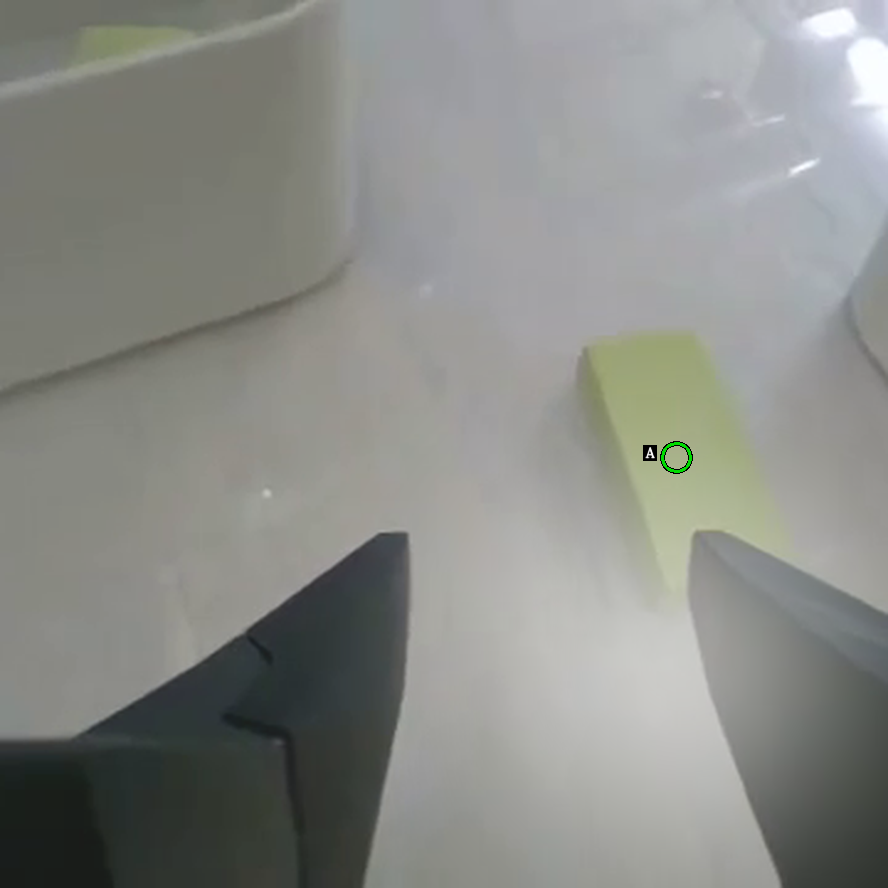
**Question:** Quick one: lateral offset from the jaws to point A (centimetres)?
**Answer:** 3.1 to the right

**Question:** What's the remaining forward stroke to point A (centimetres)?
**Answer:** 7.1

